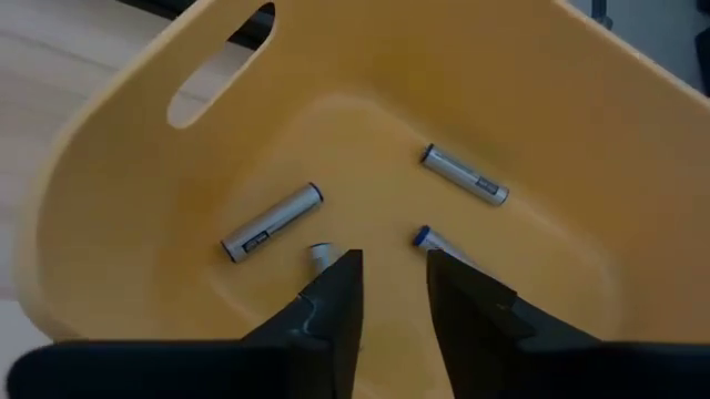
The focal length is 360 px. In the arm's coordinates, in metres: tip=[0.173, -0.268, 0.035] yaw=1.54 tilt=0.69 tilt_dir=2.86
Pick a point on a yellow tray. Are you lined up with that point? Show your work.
Yellow tray: pixel (499, 79)
Spot straight below the gripper: (361, 278)
Gap right in the image ≈ 0.044 m
Gap up in the image ≈ 0.070 m
Image right, in the arm's axes = (cos(yaw), sin(yaw)) = (cos(1.54), sin(1.54)) = (0.031, 1.000)
Image up, in the arm's axes = (-sin(yaw), cos(yaw)) = (-1.000, 0.031)
Move = gap right × image right + gap up × image up = 0.044 × (0.031, 1.000) + 0.070 × (-1.000, 0.031) = (-0.069, 0.046) m
Target = tip + move = (0.173, -0.268) + (-0.069, 0.046) = (0.104, -0.222) m
Length of the move = √((-0.069)² + 0.046²) = 0.083 m
Lined up (within 0.02 m)? 0.083 ≥ 0.02, so no
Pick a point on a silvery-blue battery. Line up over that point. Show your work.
Silvery-blue battery: pixel (250, 236)
Spot straight below the gripper: (361, 278)
Gap right in the image ≈ -0.045 m
Gap up in the image ≈ 0.015 m
Image right, in the arm's axes = (cos(yaw), sin(yaw)) = (cos(1.54), sin(1.54)) = (0.031, 1.000)
Image up, in the arm's axes = (-sin(yaw), cos(yaw)) = (-1.000, 0.031)
Move = gap right × image right + gap up × image up = -0.045 × (0.031, 1.000) + 0.015 × (-1.000, 0.031) = (-0.016, -0.045) m
Target = tip + move = (0.173, -0.268) + (-0.016, -0.045) = (0.157, -0.313) m
Length of the move = √((-0.016)² + (-0.045)²) = 0.048 m
Lined up before the move (within 0.02 m)? 0.048 ≥ 0.02, so no
